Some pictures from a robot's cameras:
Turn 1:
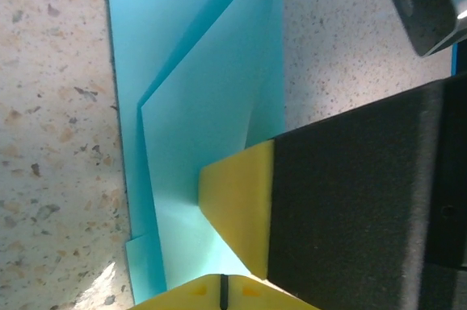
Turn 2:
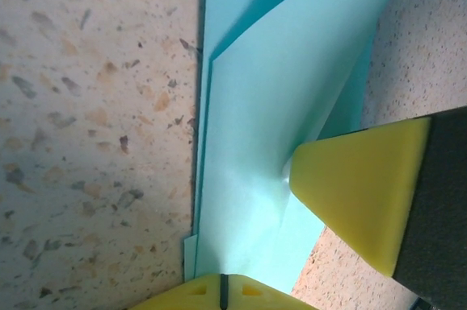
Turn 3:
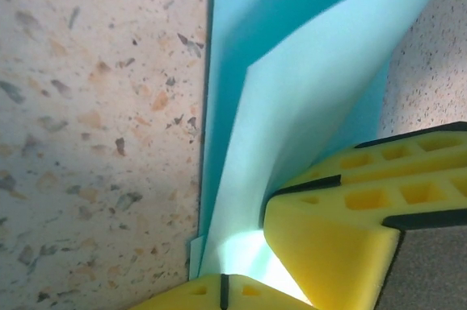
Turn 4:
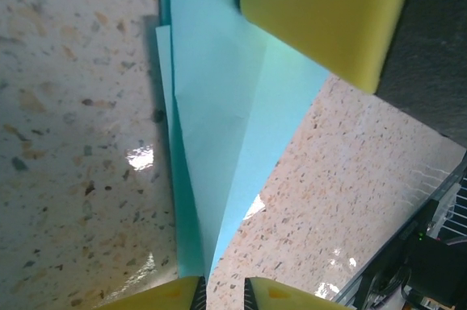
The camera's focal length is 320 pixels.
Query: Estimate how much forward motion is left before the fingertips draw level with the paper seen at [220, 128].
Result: about 20 millimeters
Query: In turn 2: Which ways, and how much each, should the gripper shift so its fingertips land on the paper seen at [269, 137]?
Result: right 13 millimeters, up 40 millimeters and forward 22 millimeters
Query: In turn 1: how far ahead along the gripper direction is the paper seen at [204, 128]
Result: about 52 millimeters
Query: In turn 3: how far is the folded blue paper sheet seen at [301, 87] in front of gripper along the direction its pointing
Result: about 15 millimeters
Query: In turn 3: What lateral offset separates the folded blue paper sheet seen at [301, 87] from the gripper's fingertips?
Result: right 19 millimeters
